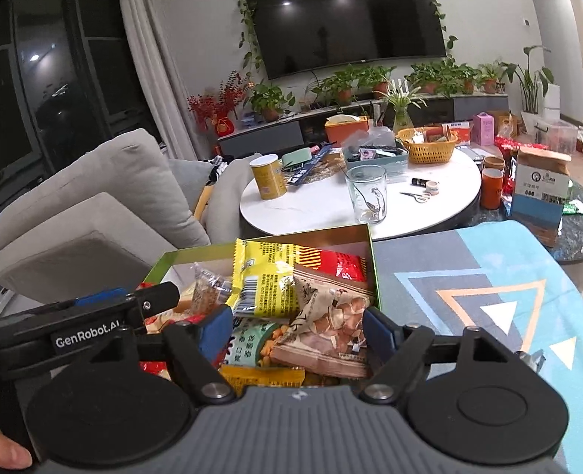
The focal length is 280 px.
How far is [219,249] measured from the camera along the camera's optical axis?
34.0cm

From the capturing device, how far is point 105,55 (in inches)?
51.49

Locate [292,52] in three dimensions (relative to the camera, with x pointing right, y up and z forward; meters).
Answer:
(-0.002, 1.492, 1.897)

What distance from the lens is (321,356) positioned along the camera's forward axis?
182 millimetres

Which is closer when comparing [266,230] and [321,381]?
[321,381]

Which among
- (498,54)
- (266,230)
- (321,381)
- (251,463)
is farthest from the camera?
(498,54)

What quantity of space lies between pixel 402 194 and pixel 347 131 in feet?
1.619

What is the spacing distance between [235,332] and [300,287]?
0.073 metres

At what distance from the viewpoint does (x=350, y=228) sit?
0.295 meters

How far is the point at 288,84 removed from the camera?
206.1cm

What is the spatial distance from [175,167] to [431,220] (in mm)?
622

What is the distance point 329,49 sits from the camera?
1.863 m

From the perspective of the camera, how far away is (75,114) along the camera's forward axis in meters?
1.171

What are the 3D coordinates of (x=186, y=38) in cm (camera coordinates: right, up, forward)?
(-89.6, 169.2, 179.4)

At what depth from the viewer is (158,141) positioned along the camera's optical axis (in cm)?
196.8

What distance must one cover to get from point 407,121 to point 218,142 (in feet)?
5.414

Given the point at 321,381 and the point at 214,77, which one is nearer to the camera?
the point at 321,381

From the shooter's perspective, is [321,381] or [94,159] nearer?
[321,381]

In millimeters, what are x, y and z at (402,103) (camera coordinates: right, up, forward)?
(414, 508, 905)

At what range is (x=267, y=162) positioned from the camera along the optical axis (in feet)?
2.529

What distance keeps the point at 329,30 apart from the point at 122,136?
6.883ft

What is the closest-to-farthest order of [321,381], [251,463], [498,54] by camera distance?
[251,463], [321,381], [498,54]

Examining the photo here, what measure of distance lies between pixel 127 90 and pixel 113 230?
1917 millimetres
